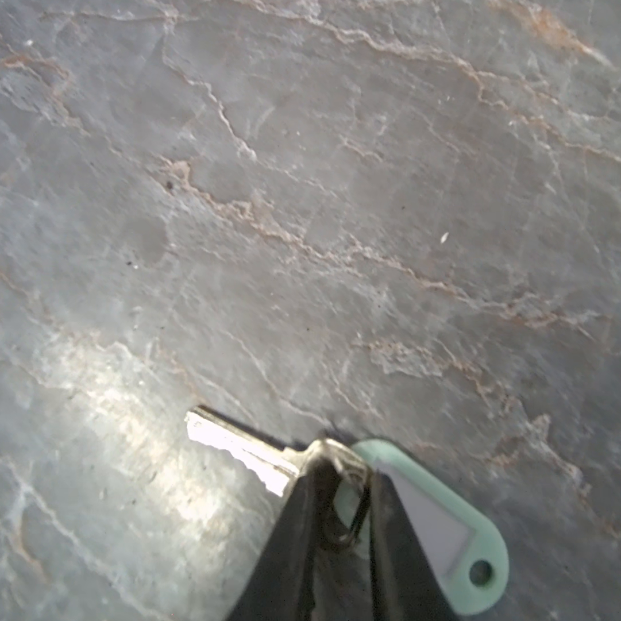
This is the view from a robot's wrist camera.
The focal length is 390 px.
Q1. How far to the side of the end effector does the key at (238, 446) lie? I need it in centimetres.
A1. 2.6 centimetres left.

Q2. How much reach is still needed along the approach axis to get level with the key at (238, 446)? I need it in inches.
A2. 0.5 inches.

